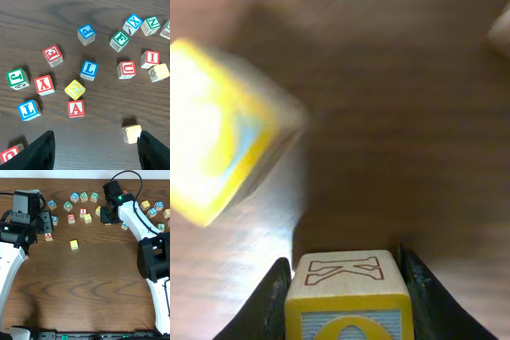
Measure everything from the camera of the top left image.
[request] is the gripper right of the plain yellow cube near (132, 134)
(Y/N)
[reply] N
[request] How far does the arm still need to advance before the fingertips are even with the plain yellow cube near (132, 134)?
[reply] 150 mm
